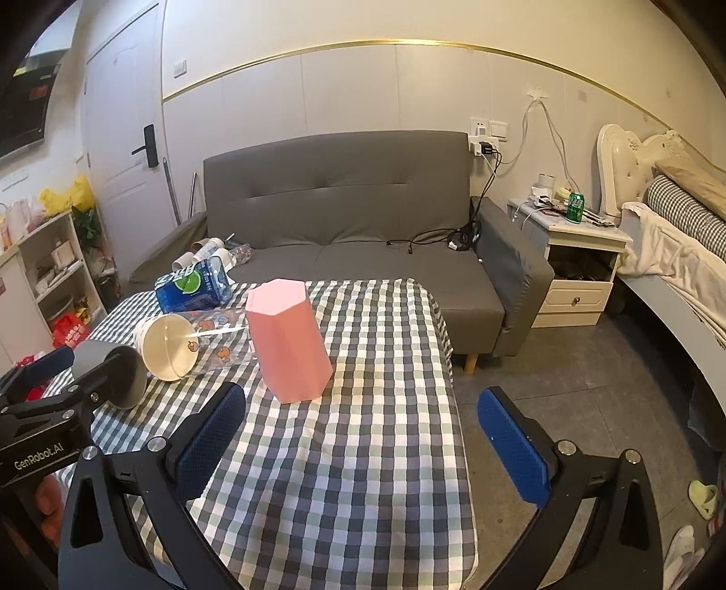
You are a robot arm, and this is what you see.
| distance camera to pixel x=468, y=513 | 0.14 m. |
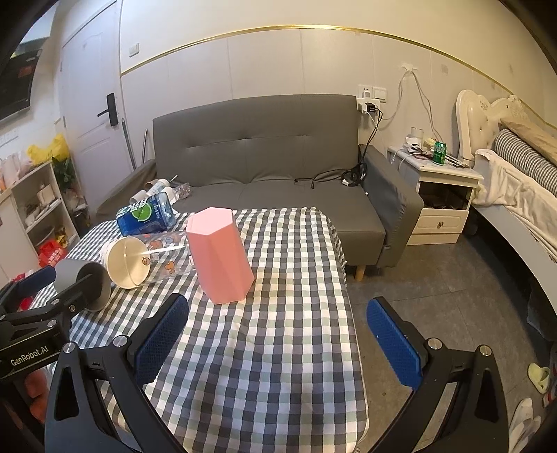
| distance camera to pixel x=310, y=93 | 0.96 m. |
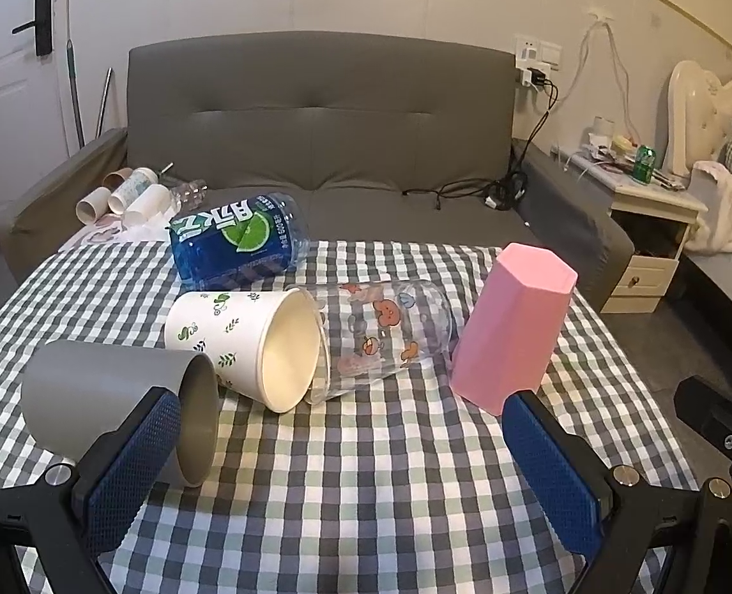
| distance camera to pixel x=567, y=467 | 0.07 m. |
